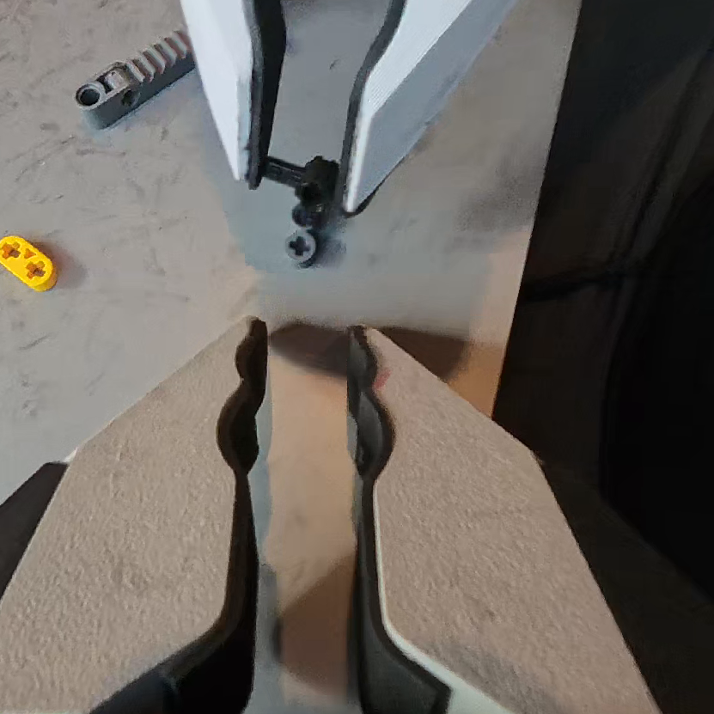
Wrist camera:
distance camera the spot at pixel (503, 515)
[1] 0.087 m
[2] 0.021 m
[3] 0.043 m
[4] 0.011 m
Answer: [1]
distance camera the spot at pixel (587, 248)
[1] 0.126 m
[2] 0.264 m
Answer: [2]
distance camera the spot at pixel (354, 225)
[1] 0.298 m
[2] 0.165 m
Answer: [2]
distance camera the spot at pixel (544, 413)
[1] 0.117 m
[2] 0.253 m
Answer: [2]
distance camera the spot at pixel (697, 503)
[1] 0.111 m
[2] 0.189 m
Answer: [2]
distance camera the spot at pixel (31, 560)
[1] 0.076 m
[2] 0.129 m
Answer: [1]
